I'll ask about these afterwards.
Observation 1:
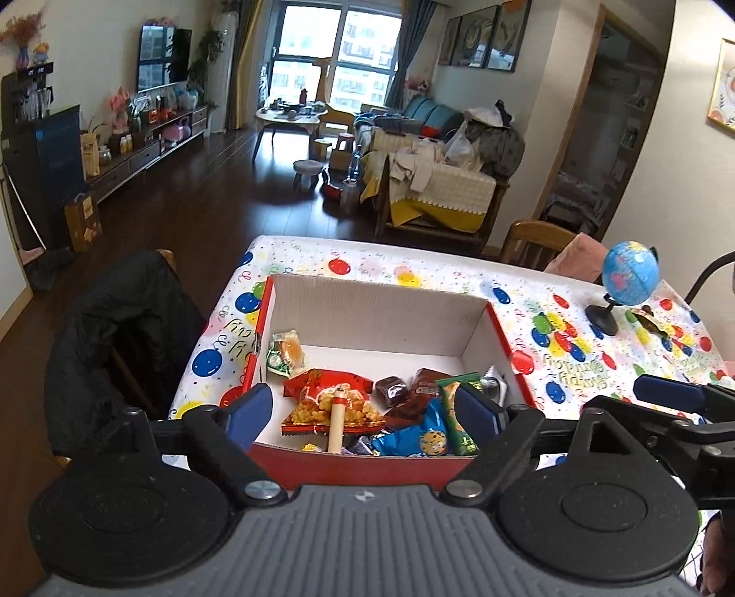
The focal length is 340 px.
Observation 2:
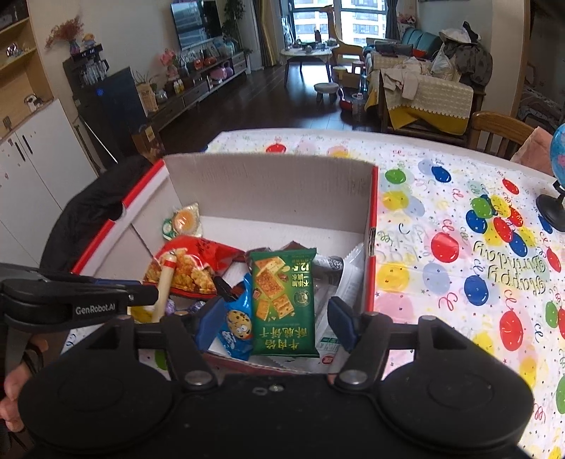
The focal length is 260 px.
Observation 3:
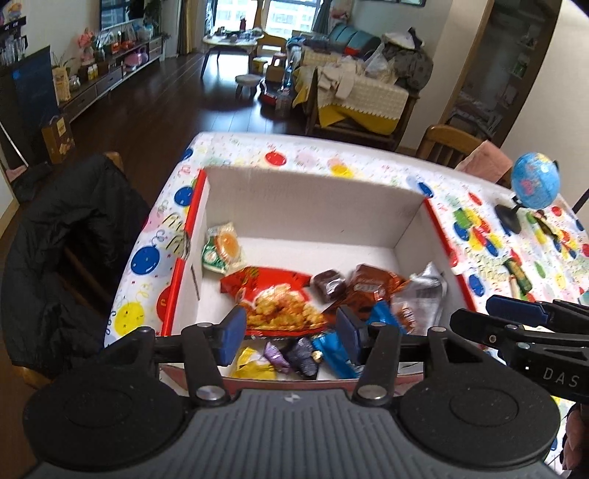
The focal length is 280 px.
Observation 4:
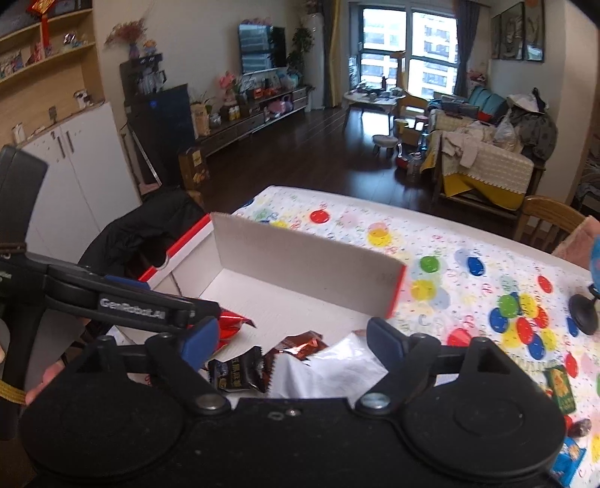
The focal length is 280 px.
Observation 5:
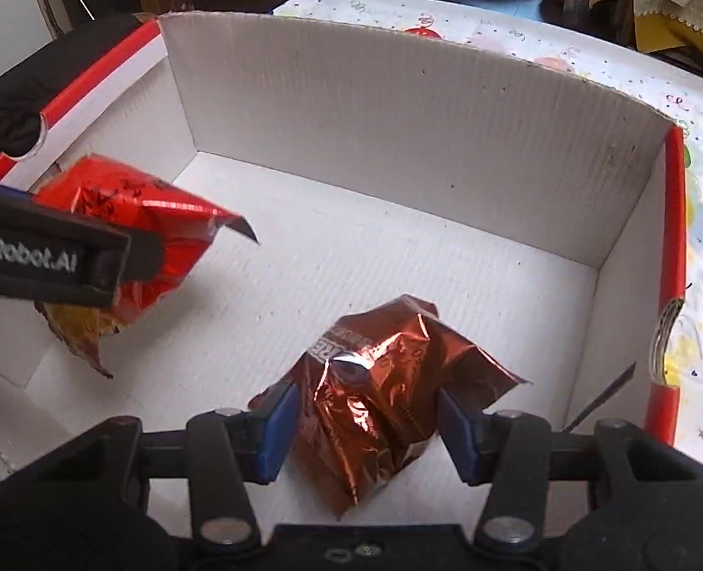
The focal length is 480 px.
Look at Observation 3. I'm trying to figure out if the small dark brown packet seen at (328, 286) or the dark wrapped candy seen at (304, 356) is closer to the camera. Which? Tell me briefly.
It looks like the dark wrapped candy is nearer.

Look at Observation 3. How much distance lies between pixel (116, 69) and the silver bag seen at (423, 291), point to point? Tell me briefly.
My estimate is 130.0 inches.

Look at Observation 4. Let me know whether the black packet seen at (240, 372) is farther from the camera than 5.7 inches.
yes

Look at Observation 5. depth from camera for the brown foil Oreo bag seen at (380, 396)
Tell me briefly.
I'd estimate 5.9 inches.

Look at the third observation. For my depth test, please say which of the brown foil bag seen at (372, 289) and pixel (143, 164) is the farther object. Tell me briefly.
Pixel (143, 164), I'd say.

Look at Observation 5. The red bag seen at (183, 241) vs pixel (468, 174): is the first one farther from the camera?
no

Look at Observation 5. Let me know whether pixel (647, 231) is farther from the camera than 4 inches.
yes

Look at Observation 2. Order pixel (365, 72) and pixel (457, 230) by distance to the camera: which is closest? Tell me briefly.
Pixel (457, 230) is closer.

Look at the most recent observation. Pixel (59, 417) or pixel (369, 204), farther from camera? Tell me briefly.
That's pixel (369, 204).

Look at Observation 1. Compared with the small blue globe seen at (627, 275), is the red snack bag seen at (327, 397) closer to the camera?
yes

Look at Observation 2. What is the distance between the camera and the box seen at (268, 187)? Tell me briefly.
12.8 inches, roughly.

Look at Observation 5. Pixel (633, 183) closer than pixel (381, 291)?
yes

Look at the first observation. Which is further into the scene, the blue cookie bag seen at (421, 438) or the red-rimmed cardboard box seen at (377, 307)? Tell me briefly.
The red-rimmed cardboard box is more distant.

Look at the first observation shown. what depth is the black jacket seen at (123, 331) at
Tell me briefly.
About 18.0 inches.

